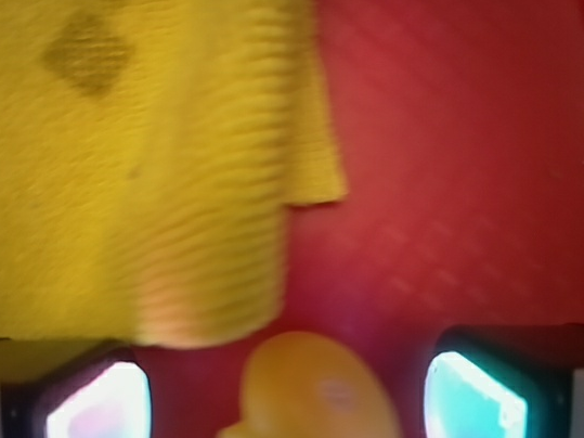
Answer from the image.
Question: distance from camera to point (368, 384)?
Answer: The camera is 2.6 inches from point (368, 384).

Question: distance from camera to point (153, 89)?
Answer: The camera is 2.9 inches from point (153, 89).

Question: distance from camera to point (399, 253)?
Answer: The camera is 3.3 inches from point (399, 253).

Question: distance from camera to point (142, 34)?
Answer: The camera is 3.0 inches from point (142, 34).

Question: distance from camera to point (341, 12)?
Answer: The camera is 3.3 inches from point (341, 12).

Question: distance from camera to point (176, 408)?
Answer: The camera is 3.0 inches from point (176, 408).

